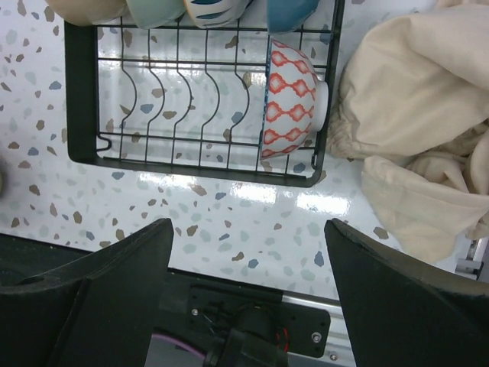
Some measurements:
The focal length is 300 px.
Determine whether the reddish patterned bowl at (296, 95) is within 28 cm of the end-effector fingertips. Yes
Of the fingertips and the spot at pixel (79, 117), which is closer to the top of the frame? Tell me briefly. The spot at pixel (79, 117) is closer to the top edge than the fingertips.
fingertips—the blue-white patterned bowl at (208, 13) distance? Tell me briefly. Approximately 22.2 cm.
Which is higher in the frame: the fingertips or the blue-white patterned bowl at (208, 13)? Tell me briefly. The blue-white patterned bowl at (208, 13) is higher in the frame.
